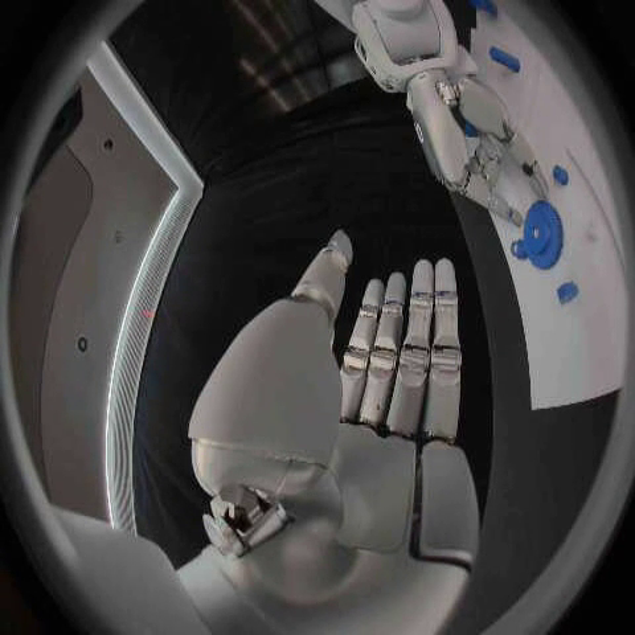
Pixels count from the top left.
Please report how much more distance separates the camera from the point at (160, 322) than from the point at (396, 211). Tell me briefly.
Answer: Close to 7.5 inches.
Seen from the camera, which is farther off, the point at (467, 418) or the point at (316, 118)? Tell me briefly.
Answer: The point at (316, 118), it's more distant.
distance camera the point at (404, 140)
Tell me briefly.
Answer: It's roughly 32.0 inches from the lens.
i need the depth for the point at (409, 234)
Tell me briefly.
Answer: 23.3 inches from the camera.
